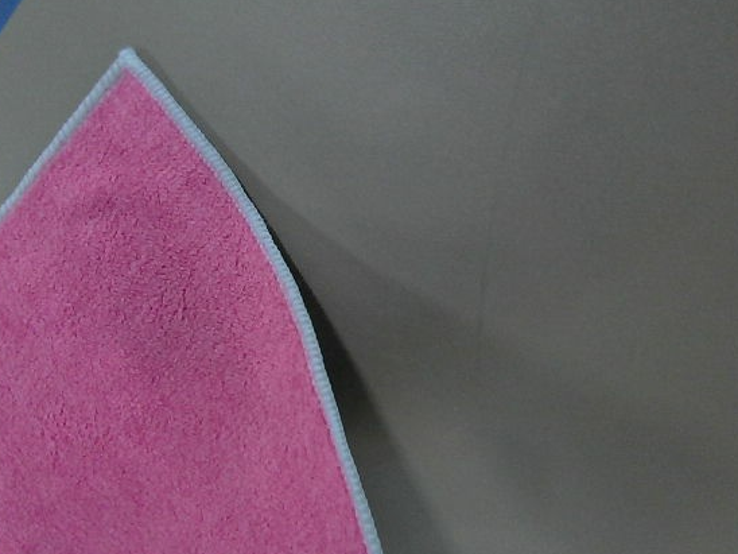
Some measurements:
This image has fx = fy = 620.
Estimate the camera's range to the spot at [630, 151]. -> I'd say 19.9cm.
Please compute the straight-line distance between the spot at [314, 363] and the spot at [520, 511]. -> The distance is about 9.1cm.
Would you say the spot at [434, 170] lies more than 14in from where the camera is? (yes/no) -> No.
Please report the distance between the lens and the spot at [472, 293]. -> Estimated at 21.9cm.
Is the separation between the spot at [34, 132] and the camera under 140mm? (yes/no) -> No.
